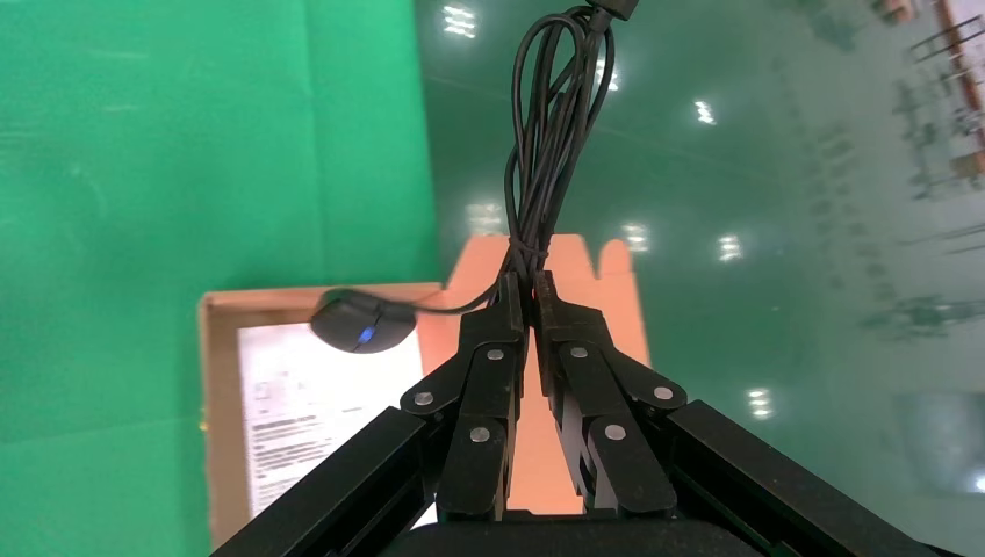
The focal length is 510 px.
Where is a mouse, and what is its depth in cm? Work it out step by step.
Pixel: (360, 324)
Opposite edges: (354, 351), (370, 296)
Apparent size = sqrt((370 - 354)^2 + (351 - 296)^2) = 57 px
Actual size: about 4.4 cm
Depth = focal length * actual size / apparent size = 510 * 4.4 / 57 = 39.4 cm
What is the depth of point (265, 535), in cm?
7.1
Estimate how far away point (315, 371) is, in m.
0.391
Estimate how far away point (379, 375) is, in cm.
42.0
